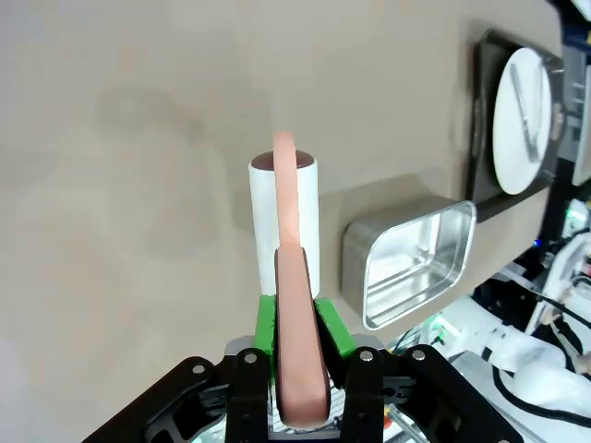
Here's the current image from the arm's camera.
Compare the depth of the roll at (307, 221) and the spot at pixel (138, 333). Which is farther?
the spot at pixel (138, 333)
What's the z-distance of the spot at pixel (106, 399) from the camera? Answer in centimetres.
28.5 centimetres
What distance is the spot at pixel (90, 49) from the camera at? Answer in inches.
7.3 inches
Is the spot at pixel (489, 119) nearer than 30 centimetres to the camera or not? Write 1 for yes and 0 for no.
0
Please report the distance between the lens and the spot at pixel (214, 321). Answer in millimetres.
321 millimetres
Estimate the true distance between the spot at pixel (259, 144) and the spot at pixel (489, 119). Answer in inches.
13.9 inches
